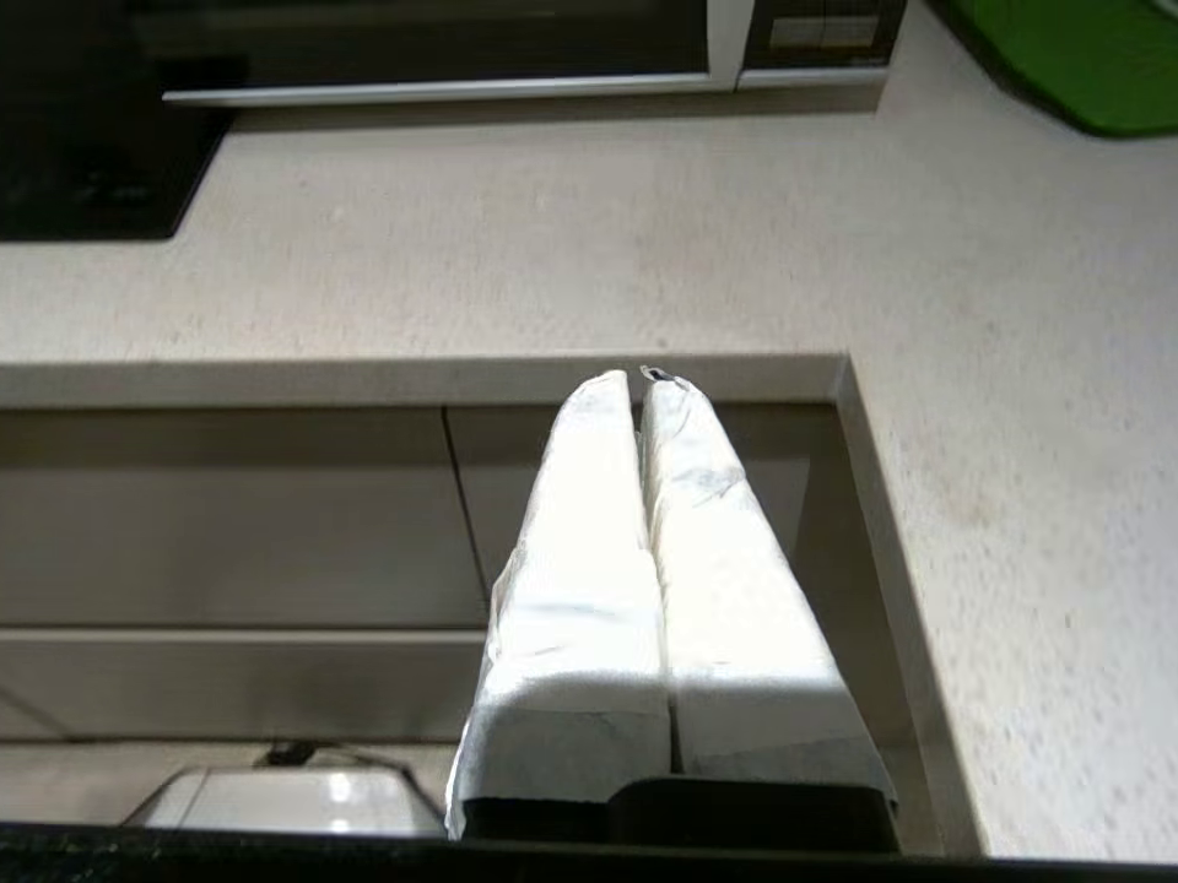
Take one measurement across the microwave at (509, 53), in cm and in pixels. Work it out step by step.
Physical span: about 47.2 cm
Edge pixels: (145, 53), (890, 53)
Span in pixels = 890 - 145 = 745 px
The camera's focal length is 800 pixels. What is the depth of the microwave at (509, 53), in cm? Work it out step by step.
Distance = focal length * physical span / span in pixels = 800 * 47.2 / 745 = 50.7 cm
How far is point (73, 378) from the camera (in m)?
0.442
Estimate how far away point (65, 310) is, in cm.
46.3
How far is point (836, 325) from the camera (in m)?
0.421
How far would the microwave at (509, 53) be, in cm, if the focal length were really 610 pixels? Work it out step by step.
Distance = focal length * physical span / span in pixels = 610 * 47.2 / 745 = 38.6 cm
